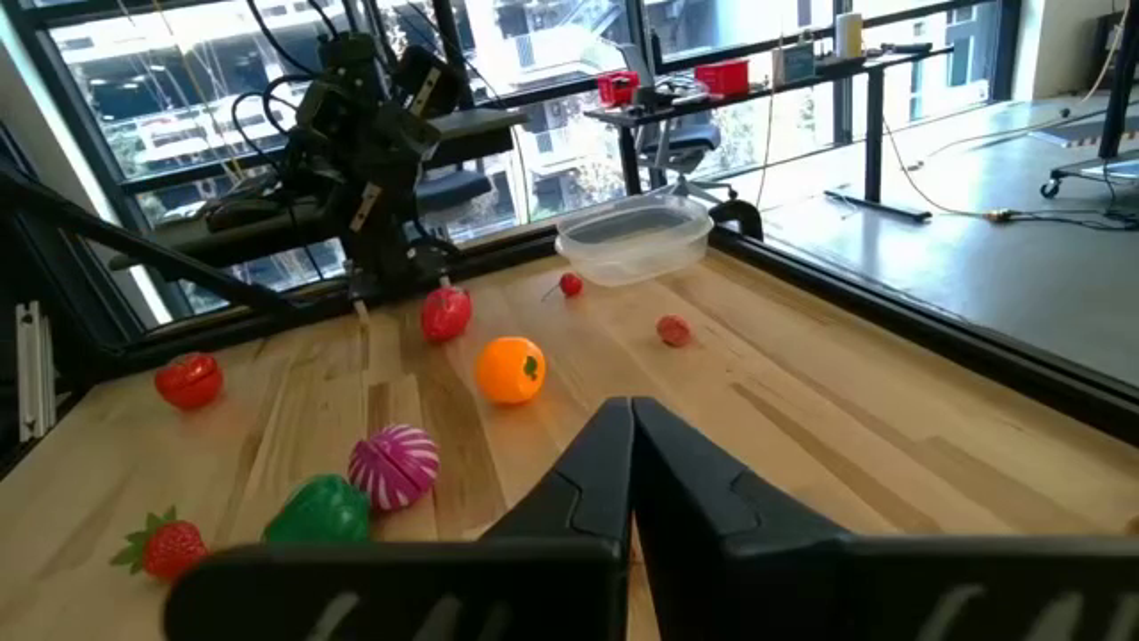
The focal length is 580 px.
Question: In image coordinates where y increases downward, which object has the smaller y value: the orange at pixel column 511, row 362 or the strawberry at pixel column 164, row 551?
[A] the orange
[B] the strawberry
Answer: [A]

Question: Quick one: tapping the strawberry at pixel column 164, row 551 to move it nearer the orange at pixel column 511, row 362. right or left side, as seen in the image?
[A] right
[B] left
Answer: [B]

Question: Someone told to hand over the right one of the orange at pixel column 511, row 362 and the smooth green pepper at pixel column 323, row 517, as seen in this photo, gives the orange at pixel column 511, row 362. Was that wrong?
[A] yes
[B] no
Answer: [B]

